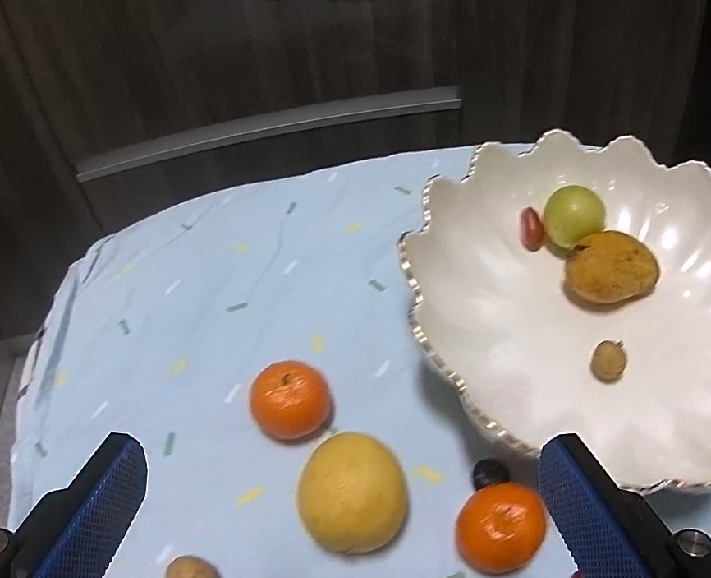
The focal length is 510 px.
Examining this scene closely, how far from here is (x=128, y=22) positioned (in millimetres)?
536

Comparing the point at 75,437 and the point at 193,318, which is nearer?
the point at 75,437

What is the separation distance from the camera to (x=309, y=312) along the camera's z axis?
35.6 cm

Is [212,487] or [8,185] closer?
[212,487]

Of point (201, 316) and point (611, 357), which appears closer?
point (611, 357)

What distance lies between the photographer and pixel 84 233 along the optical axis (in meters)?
0.761

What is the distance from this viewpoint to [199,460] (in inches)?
11.07

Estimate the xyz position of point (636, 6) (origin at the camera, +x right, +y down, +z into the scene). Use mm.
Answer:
(432, -431, 595)

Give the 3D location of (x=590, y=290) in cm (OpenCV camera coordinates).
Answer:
(15.5, 0.1, 30.7)

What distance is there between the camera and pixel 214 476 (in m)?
0.274

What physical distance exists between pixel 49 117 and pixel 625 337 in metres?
0.745

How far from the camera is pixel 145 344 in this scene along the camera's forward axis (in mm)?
345

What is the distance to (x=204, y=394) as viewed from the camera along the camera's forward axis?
1.030 feet

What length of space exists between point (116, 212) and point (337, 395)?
1.986ft

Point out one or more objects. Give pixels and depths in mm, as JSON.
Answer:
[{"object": "brown mango", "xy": [610, 267], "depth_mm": 301}, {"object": "green round fruit", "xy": [575, 215], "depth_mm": 332}, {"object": "yellow citrus", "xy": [352, 492], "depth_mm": 216}, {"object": "small red fruit", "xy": [529, 229], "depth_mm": 361}, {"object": "small tan fruit", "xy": [607, 360], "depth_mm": 275}, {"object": "dark berry", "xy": [490, 472], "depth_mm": 253}]

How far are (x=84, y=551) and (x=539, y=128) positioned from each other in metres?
0.819

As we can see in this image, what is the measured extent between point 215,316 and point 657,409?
309 mm

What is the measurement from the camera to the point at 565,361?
11.79 inches
